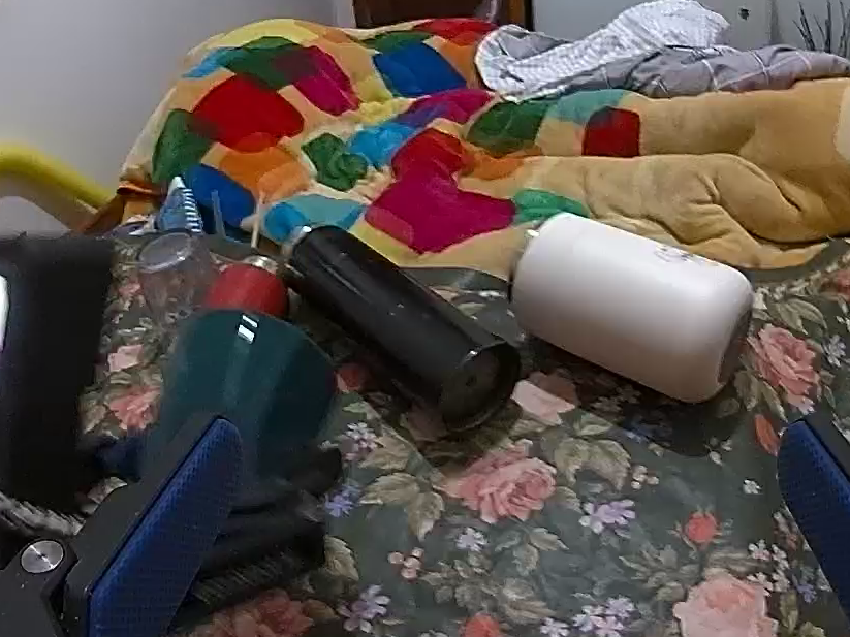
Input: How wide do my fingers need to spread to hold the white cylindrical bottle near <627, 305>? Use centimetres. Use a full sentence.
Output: Edge to edge, the white cylindrical bottle near <627, 305> spans 8.1cm.
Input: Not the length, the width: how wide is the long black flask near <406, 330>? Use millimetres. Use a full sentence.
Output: To fit around the long black flask near <406, 330>, the fingers should spread 58mm.
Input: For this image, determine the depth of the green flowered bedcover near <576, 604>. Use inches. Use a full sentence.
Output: The range from the camera to the green flowered bedcover near <576, 604> is 10.8in.
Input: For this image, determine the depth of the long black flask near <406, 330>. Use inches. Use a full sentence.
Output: The long black flask near <406, 330> appears at a camera distance of 14.4in.
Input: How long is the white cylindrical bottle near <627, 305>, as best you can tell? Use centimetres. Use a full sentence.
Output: Measured end to end, the white cylindrical bottle near <627, 305> is approximately 14.0cm.
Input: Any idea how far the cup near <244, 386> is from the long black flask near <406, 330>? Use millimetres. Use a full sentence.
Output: The distance of the cup near <244, 386> from the long black flask near <406, 330> is about 160mm.
